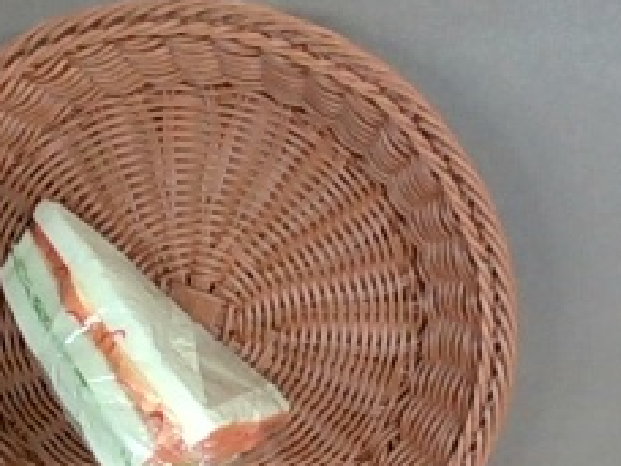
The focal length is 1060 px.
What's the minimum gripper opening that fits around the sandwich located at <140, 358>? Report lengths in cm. 6.6 cm
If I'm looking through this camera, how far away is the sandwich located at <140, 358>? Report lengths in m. 0.422 m
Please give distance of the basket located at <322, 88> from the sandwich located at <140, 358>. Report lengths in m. 0.142 m
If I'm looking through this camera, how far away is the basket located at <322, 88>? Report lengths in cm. 45.9 cm
